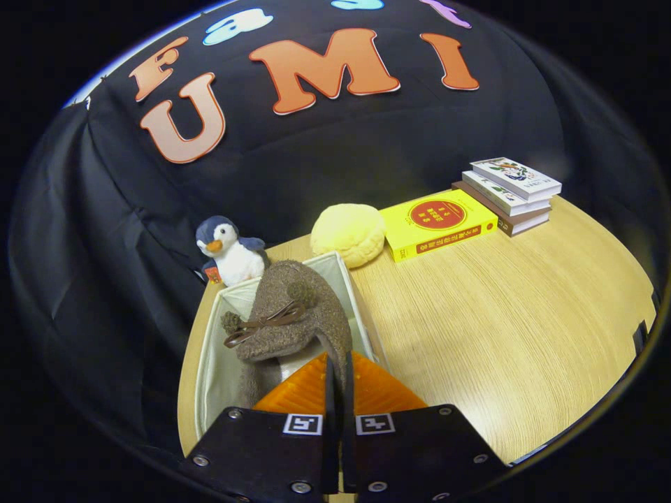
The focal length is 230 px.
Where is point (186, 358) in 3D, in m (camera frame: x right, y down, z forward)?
(-0.338, 0.269, 0.381)

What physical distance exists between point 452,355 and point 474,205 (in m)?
0.410

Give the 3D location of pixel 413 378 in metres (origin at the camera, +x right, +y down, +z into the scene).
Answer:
(0.106, 0.198, 0.253)

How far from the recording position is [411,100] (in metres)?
0.490

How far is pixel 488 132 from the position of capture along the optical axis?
1.779 ft

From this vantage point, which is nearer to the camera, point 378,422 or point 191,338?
point 378,422

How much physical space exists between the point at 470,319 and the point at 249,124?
728 millimetres

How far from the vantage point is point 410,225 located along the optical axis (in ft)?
1.614

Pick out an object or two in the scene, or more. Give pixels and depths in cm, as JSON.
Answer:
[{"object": "plush penguin", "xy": [230, 249], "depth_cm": 50.2}, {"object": "brown fuzzy shoe", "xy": [291, 314], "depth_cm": 15.0}, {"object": "open white fabric storage box", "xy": [215, 348], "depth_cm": 22.2}, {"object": "wooden table", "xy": [502, 314], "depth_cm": 28.0}, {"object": "yellow round cushion", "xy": [349, 235], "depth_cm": 42.7}, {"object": "yellow book", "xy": [439, 222], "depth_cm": 47.0}]

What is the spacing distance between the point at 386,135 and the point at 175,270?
987 millimetres

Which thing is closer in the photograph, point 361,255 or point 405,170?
point 361,255

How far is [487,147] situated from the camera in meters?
0.578

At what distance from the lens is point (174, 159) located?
553 mm

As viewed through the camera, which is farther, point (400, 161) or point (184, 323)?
point (184, 323)

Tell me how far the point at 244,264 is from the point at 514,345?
0.567 m

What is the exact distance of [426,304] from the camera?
13.99 inches

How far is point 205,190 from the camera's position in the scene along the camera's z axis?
0.644 meters

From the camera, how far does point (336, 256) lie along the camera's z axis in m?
0.288
